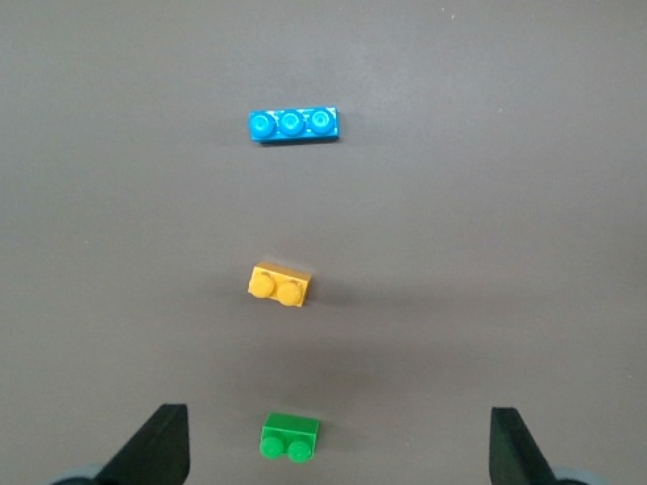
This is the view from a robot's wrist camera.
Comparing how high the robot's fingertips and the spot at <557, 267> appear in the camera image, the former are lower.
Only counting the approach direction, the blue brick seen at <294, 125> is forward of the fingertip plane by 15 inches.
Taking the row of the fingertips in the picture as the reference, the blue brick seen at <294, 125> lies above it.
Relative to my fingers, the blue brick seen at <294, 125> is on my left.
